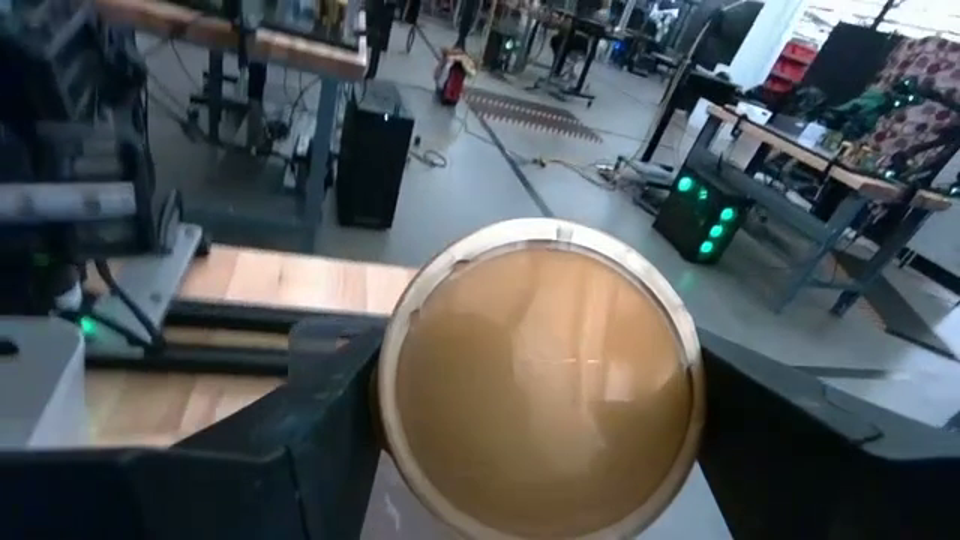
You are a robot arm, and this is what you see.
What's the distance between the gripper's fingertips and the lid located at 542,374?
The gap from the gripper tips to the lid located at 542,374 is around 2.7 cm.
